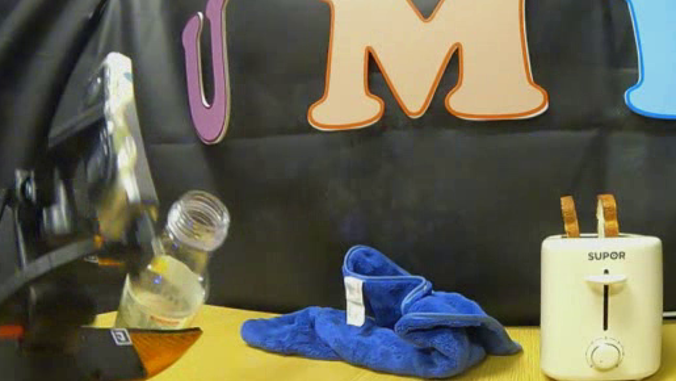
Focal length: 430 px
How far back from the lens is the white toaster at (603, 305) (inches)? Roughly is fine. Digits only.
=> 12
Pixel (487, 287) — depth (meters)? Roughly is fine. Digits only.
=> 0.60
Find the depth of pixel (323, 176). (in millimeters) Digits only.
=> 710
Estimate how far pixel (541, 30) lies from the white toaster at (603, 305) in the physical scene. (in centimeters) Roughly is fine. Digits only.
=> 49
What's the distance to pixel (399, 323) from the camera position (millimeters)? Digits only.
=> 407
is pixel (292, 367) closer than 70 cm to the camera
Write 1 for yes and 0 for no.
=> 1
